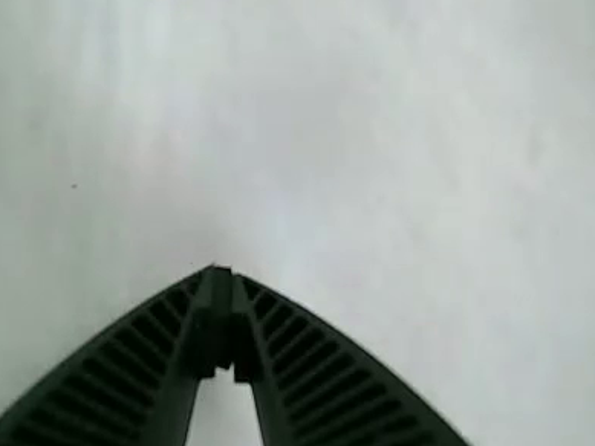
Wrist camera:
Is the surface at 141,28 less than 32cm from the camera? (Y/N) -> Y
From the camera, how far is the surface at 325,80? -> 13.3cm
How far is the surface at 117,232 located from the surface at 325,80? -> 5.2cm
The surface at 467,374 nearer to the lens than the surface at 318,376? (Y/N) -> N
Tell me the distance between the camera and the surface at 98,5. -> 13.7cm
